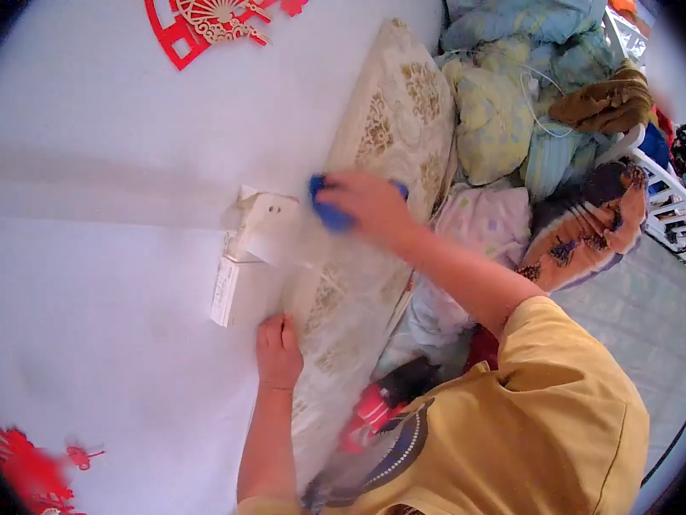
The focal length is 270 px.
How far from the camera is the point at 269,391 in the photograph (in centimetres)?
38.8

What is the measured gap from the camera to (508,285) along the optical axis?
310 millimetres

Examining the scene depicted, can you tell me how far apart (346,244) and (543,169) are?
61.0cm

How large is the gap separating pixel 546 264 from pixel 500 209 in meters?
0.22

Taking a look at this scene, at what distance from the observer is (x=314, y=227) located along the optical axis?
40.5 centimetres

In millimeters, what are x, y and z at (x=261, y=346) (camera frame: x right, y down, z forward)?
(-134, 146, 404)

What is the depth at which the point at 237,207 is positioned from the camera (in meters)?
0.29

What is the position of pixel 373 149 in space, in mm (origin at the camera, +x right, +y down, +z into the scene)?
(52, -182, 419)

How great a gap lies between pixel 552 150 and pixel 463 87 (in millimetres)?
301

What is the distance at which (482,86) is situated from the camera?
1.651 ft

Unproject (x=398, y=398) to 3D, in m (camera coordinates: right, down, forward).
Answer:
(0.213, 0.543, 0.898)

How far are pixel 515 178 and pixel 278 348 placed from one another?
75.4cm

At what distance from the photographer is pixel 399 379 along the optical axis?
3.001 ft

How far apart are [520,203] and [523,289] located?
478 millimetres

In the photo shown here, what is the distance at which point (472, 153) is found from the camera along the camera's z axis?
63.2 centimetres

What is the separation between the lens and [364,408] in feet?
2.92

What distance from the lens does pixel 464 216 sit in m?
0.71
